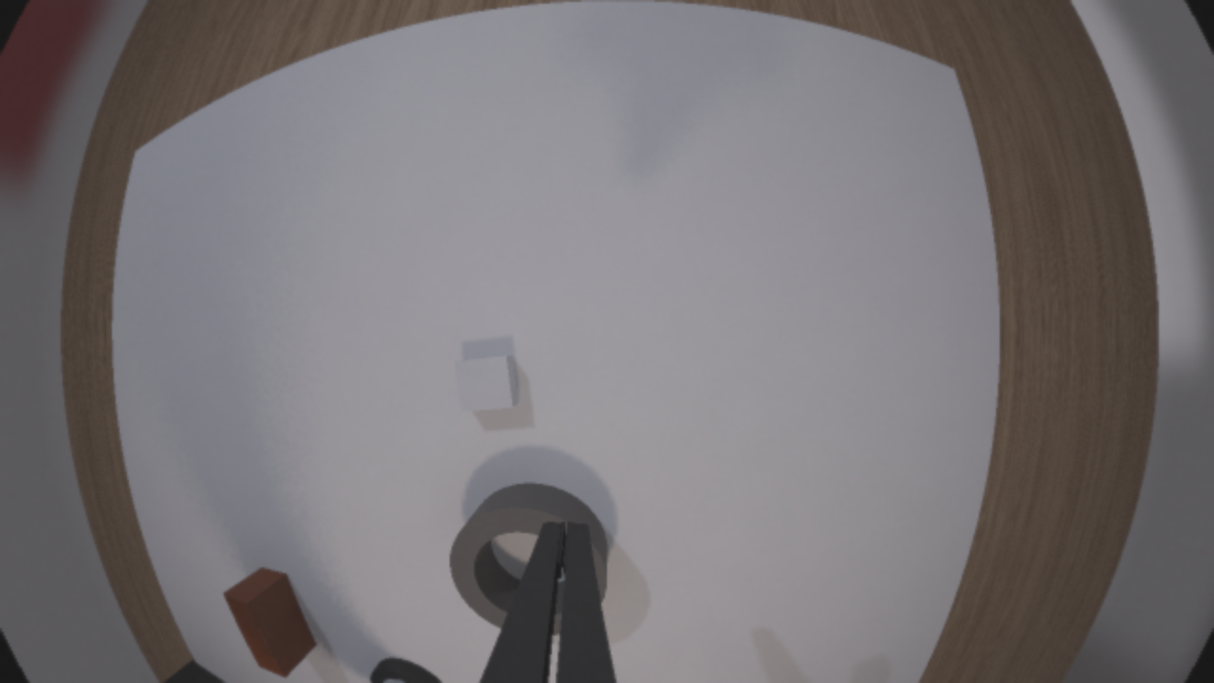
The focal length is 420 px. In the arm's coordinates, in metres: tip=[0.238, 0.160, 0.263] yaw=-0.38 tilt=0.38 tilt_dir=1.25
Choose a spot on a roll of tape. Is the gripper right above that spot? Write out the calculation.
Roll of tape: pixel (516, 515)
Spot straight below the gripper: (593, 415)
Gap right in the picture ≈ -0.047 m
Gap up in the picture ≈ -0.060 m
Picture right, in the arm's axes = (cos(yaw), sin(yaw)) = (cos(-0.38), sin(-0.38)) = (0.929, -0.371)
Picture up, in the arm's axes = (-sin(yaw), cos(yaw)) = (0.371, 0.929)
Move = gap right × picture right + gap up × picture up = -0.047 × (0.929, -0.371) + (-0.060) × (0.371, 0.929) = (-0.066, -0.038) m
New position = tip + move = (0.238, 0.160) + (-0.066, -0.038) = (0.172, 0.122) m
Length of the move = √((-0.066)² + (-0.038)²) = 0.076 m
Lined up (within 0.02 m)? 0.076 ≥ 0.02, so no
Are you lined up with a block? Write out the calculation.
Block: pixel (270, 621)
Spot straight below the gripper: (593, 415)
Gap right in the picture ≈ -0.326 m
Gap up in the picture ≈ -0.239 m
Picture right, in the arm's axes = (cos(yaw), sin(yaw)) = (cos(-0.38), sin(-0.38)) = (0.929, -0.371)
Picture up, in the arm's axes = (-sin(yaw), cos(yaw)) = (0.371, 0.929)
Move = gap right × picture right + gap up × picture up = -0.326 × (0.929, -0.371) + (-0.239) × (0.371, 0.929) = (-0.392, -0.101) m
New position = tip + move = (0.238, 0.160) + (-0.392, -0.101) = (-0.154, 0.059) m
Length of the move = √((-0.392)² + (-0.101)²) = 0.405 m
Lined up (within 0.02 m)? 0.405 ≥ 0.02, so no
